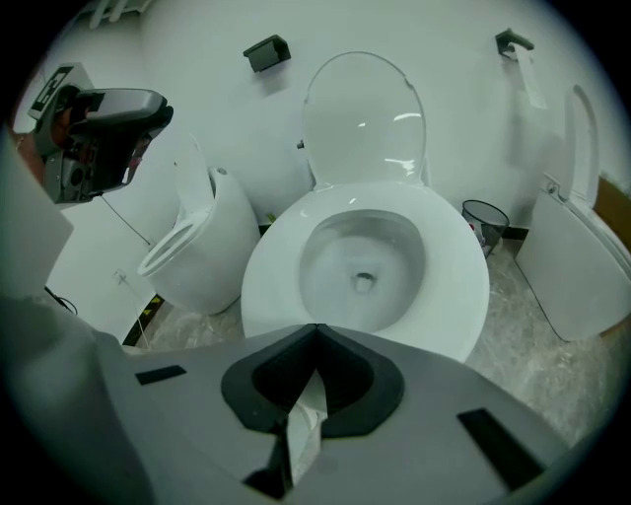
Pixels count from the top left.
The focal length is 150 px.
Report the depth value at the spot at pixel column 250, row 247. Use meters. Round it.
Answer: 0.73 m
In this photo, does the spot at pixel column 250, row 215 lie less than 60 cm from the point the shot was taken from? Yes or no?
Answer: no
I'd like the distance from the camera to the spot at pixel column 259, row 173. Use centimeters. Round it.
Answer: 83 cm
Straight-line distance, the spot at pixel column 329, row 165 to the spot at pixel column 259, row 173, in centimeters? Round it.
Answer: 62 cm
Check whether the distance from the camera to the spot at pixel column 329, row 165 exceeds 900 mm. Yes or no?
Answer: no
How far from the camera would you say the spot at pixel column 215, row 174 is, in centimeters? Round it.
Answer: 56 cm
